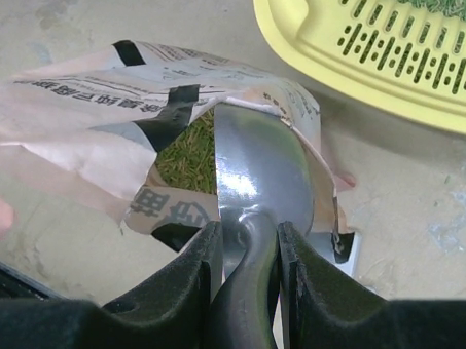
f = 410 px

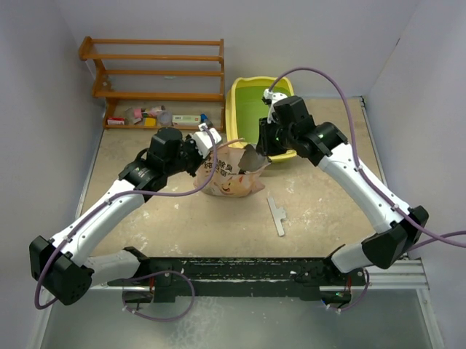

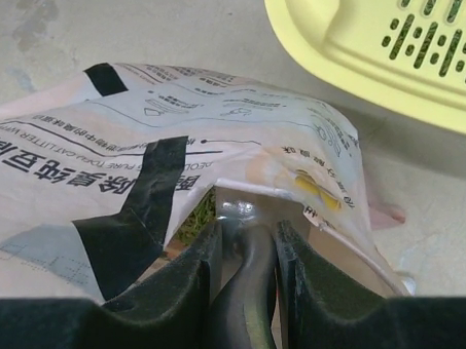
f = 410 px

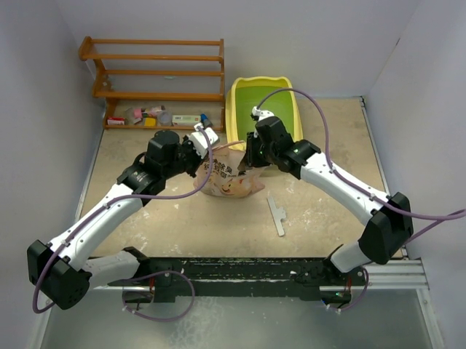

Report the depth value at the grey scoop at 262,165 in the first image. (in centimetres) 16.0 centimeters.
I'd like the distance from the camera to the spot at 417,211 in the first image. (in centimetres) 36.7 centimeters.
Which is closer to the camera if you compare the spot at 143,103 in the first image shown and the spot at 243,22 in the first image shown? The spot at 143,103 in the first image shown.
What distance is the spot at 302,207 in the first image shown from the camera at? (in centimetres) 15.6 centimeters.
